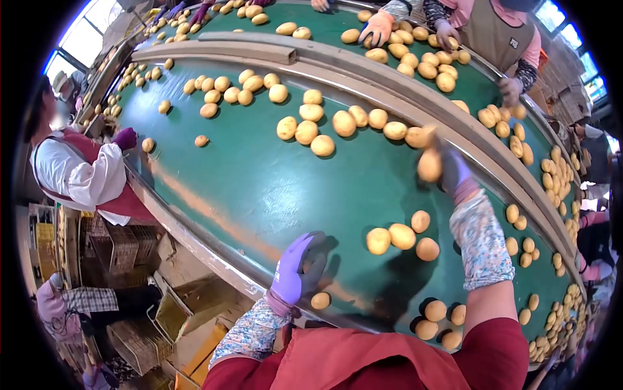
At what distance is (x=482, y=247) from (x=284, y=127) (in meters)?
0.48

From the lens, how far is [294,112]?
49.4 cm

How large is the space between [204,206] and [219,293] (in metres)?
0.69

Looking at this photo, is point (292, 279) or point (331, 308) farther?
point (331, 308)

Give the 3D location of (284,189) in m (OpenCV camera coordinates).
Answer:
(-0.089, -0.033, 0.470)

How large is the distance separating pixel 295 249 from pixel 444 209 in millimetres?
380

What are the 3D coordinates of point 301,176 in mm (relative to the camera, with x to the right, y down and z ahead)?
(-46, -65, 472)

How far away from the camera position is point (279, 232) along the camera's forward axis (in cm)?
46.0

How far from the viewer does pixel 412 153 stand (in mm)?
459

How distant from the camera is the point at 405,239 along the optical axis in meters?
0.40

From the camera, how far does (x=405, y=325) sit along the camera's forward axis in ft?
1.33

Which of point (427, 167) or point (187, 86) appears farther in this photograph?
point (187, 86)

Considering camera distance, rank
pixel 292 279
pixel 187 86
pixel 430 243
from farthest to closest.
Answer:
pixel 187 86 → pixel 430 243 → pixel 292 279

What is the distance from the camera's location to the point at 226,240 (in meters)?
0.46

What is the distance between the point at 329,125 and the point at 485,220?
0.41 m

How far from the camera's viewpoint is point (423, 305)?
1.332ft

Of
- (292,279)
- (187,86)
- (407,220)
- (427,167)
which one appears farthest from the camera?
(187,86)

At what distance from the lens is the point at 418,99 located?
1.317ft

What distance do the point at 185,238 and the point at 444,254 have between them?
0.66 m

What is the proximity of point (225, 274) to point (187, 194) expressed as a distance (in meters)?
0.27

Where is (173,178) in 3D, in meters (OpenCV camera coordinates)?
(-0.459, -0.077, 0.490)

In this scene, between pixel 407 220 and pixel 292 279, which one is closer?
pixel 292 279

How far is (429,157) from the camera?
34.4 cm
